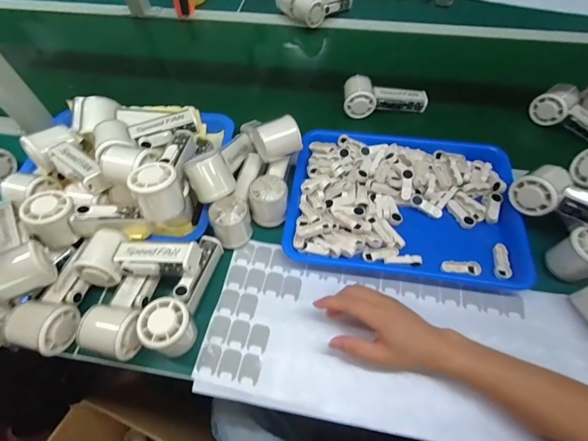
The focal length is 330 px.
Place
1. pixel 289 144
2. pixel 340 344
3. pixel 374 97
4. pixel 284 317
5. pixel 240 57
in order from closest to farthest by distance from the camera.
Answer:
pixel 340 344 → pixel 284 317 → pixel 289 144 → pixel 374 97 → pixel 240 57

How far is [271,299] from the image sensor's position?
0.44 metres

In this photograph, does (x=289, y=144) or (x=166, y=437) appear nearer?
(x=289, y=144)

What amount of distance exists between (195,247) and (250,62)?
797 mm

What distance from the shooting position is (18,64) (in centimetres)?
124.1

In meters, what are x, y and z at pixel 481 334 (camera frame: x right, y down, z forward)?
(0.240, 0.146, 0.418)

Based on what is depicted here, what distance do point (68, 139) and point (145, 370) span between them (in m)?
0.36

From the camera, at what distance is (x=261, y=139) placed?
46.8cm

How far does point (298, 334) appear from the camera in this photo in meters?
0.42

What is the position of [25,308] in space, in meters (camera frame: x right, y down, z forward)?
(-0.330, 0.109, 0.401)

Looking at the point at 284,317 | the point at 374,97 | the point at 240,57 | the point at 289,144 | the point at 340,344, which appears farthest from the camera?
the point at 240,57

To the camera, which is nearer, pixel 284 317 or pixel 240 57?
pixel 284 317

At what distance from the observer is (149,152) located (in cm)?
43.6

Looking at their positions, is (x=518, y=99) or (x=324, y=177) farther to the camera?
(x=518, y=99)

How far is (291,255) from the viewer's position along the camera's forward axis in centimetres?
45.6

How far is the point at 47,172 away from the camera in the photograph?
506 millimetres

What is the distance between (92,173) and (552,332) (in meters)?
0.64

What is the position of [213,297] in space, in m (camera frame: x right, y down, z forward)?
(-0.113, 0.108, 0.458)

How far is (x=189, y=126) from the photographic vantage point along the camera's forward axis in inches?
20.31

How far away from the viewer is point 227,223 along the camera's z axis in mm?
450

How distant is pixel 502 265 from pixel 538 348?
4.32 inches

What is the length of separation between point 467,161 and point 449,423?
1.241 feet

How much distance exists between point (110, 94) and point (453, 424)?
926 millimetres
